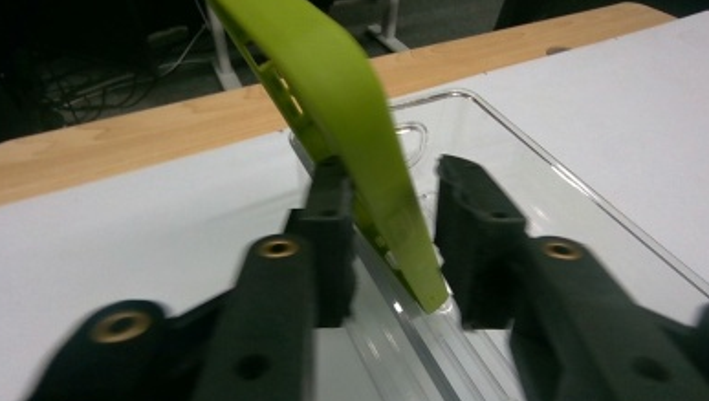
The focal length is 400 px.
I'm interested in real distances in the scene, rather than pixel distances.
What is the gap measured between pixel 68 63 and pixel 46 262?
68.80 inches

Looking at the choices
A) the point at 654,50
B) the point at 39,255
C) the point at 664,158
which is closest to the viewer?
the point at 39,255

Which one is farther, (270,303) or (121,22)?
(121,22)

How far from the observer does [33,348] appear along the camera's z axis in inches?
7.01

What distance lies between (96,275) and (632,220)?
12.35 inches

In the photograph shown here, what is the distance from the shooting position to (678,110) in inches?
13.42

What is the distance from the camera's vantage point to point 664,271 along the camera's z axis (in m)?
0.219

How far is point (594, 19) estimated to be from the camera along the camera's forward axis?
0.522 meters

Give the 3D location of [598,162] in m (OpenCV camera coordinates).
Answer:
(0.180, -0.028, 0.286)

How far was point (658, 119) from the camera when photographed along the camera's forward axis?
33.0cm

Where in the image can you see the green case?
(347, 105)

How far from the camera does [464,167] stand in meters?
0.108

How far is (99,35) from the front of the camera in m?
1.353

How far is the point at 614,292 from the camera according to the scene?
0.208ft

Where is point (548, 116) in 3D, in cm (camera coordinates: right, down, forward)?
(16.1, -7.0, 32.5)

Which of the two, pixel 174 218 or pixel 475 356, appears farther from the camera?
pixel 174 218

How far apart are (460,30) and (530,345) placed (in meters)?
2.146
